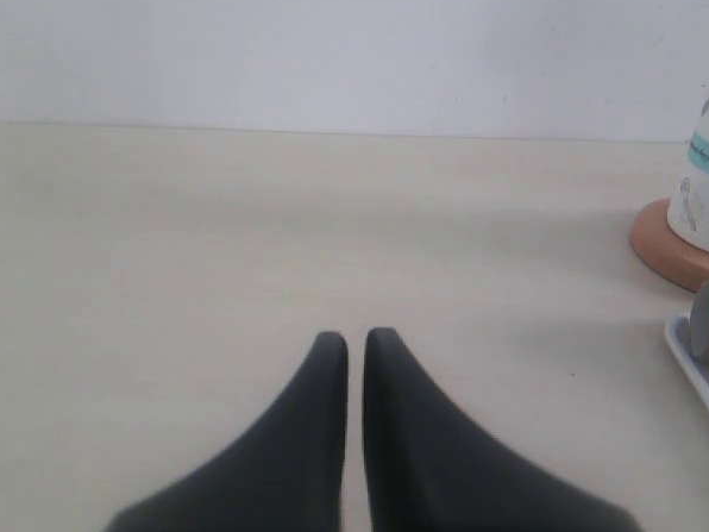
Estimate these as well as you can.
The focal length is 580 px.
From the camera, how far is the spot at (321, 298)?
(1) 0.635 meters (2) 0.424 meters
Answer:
(2) 0.424 meters
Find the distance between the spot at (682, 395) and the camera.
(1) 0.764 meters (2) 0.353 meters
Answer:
(2) 0.353 meters
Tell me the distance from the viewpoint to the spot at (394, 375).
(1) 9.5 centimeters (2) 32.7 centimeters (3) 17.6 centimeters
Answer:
(1) 9.5 centimeters
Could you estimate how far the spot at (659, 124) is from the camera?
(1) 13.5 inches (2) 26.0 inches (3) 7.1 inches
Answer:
(2) 26.0 inches
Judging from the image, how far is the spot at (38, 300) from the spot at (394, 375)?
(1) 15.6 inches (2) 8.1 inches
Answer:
(1) 15.6 inches
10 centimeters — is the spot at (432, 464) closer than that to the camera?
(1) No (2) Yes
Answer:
(2) Yes
